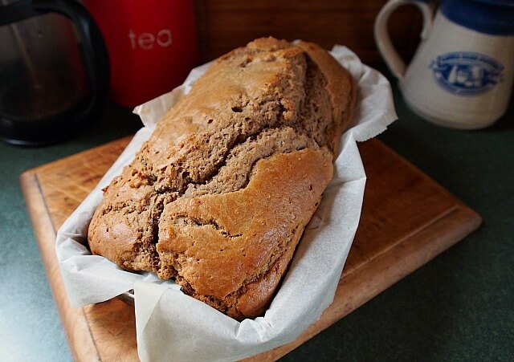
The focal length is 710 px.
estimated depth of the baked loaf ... 48 cm
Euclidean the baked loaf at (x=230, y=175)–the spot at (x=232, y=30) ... 24 cm
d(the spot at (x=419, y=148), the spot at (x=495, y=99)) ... 8 cm
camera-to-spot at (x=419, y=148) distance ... 66 cm
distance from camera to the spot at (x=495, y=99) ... 65 cm
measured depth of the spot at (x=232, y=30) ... 68 cm
